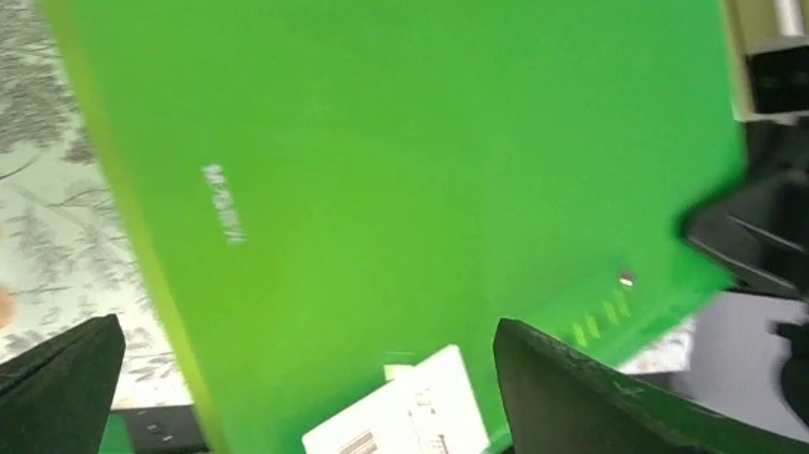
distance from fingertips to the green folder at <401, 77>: 11cm
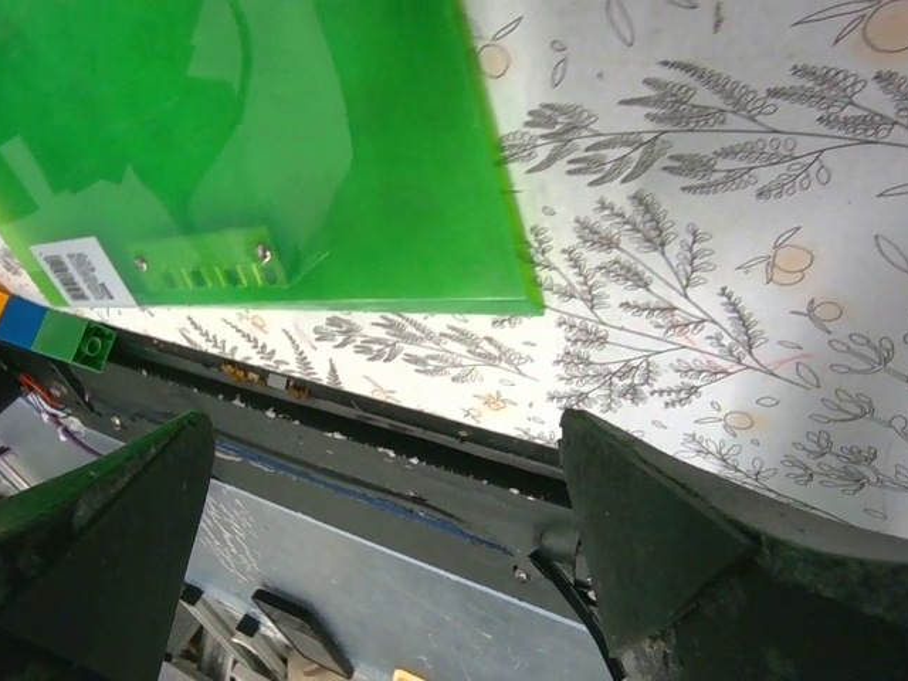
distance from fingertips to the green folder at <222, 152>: 15cm
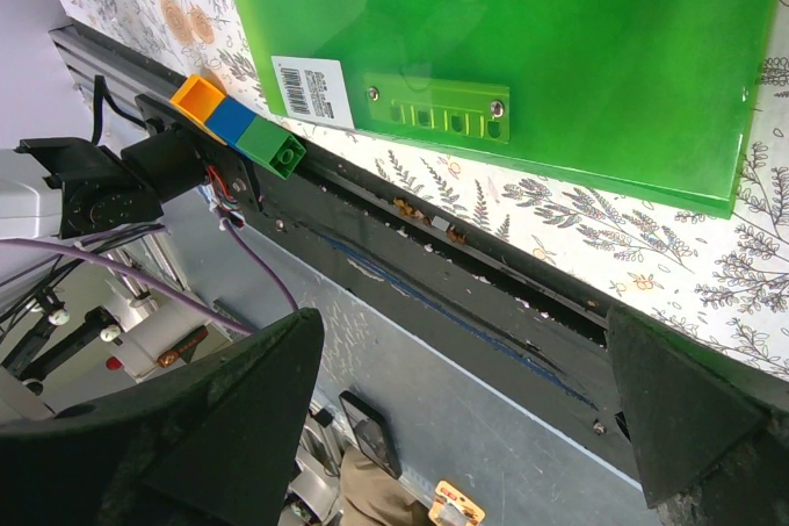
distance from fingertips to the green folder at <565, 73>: 13cm
